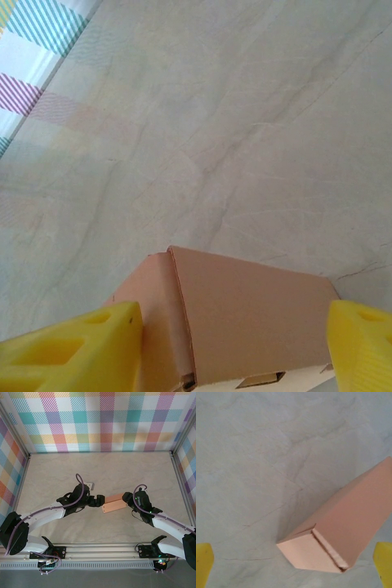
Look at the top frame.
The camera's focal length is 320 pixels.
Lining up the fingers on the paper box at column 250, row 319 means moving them 0.005 m right and 0.009 m down.
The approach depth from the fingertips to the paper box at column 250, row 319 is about 0.008 m.
